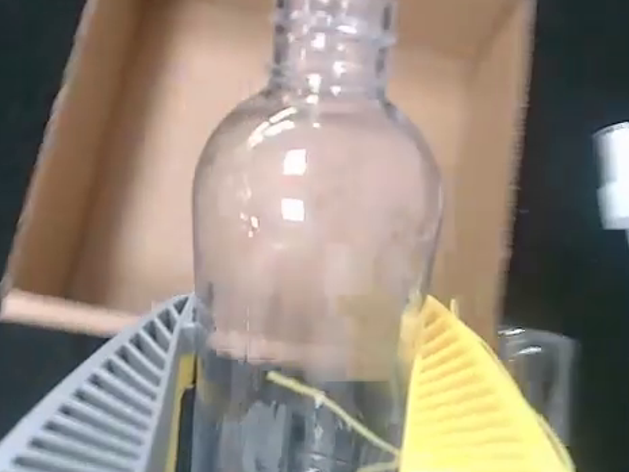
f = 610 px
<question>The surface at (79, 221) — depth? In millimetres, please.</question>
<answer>253 mm.</answer>
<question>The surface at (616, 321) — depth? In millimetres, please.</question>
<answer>270 mm.</answer>
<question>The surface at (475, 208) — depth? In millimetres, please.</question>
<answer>255 mm.</answer>
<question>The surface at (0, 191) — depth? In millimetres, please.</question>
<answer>263 mm.</answer>
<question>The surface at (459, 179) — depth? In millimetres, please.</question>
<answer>278 mm.</answer>
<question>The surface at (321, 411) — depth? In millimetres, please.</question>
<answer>100 mm.</answer>
